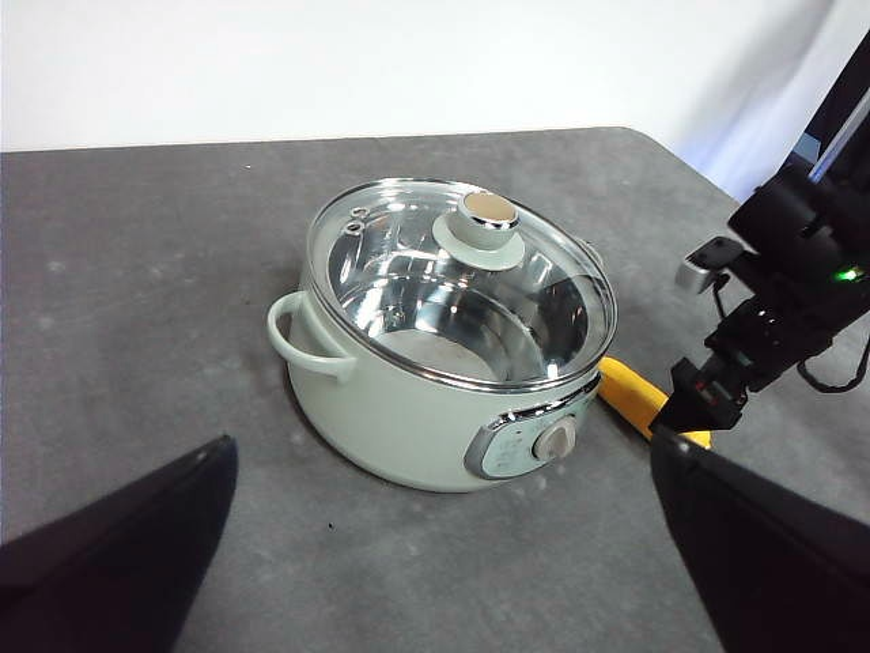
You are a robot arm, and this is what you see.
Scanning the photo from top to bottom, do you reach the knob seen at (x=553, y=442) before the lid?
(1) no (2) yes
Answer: (1)
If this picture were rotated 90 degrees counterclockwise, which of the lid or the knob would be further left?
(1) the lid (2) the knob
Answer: (1)
